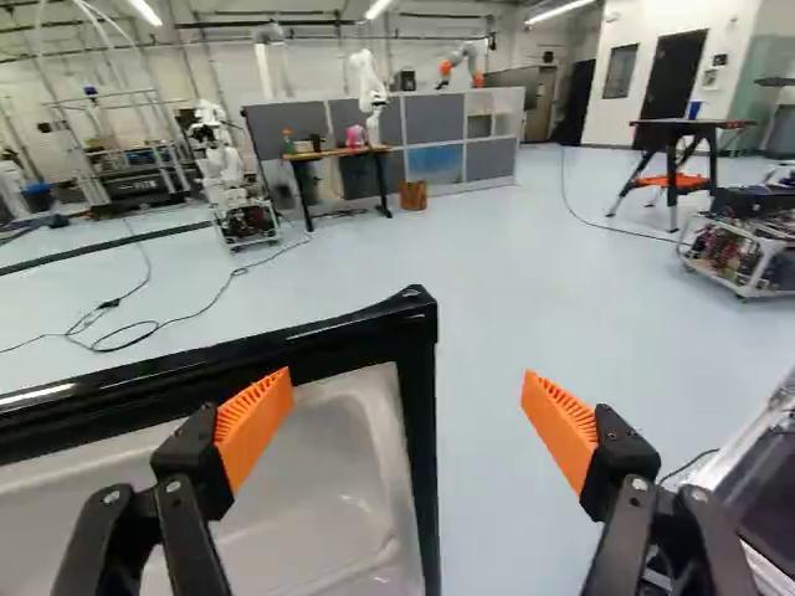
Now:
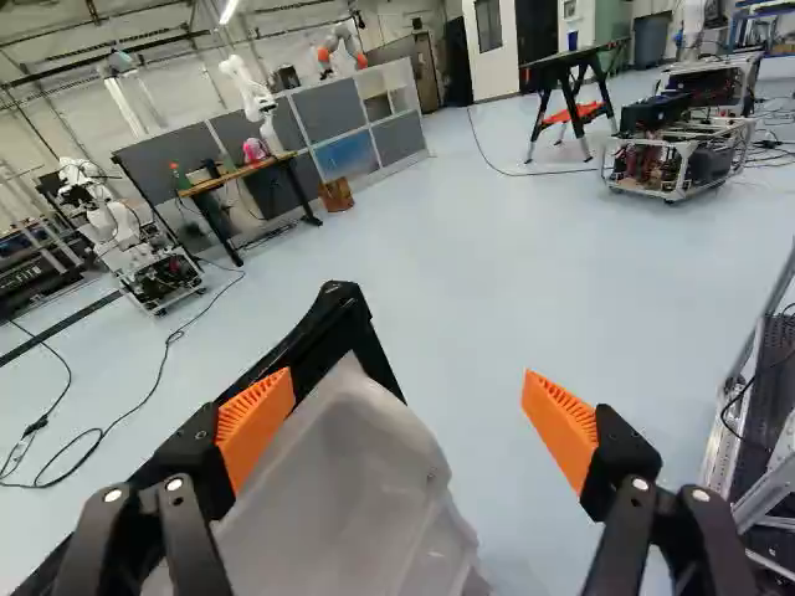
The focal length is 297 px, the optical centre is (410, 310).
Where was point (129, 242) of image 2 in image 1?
[231, 184]
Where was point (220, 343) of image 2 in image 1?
[271, 289]
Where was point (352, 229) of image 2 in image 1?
[417, 229]
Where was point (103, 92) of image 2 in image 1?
[251, 53]
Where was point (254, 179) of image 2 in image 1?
[346, 161]
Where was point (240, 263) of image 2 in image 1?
[311, 229]
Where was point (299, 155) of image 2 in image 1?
[393, 151]
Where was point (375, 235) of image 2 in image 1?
[434, 240]
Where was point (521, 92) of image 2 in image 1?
[631, 146]
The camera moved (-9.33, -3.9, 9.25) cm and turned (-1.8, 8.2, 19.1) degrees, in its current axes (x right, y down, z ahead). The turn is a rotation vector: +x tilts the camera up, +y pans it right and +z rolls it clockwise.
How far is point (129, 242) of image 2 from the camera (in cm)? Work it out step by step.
Match in image 1: (231, 184)
Lens distortion: small
Without the rotation = (231, 184) rotated by (1.8, -8.2, -19.1) degrees = (126, 240)
Disparity in x = 126 - 129 = -3 px, too small to triangulate
Estimated depth ≈ 211.0 cm
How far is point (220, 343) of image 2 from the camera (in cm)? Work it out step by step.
Match in image 1: (271, 289)
Lens distortion: small
Without the rotation = (271, 289) rotated by (1.8, -8.2, -19.1) degrees = (215, 336)
Disparity in y = 336 - 343 = -7 px, too small to triangulate
Estimated depth ≈ 179.9 cm
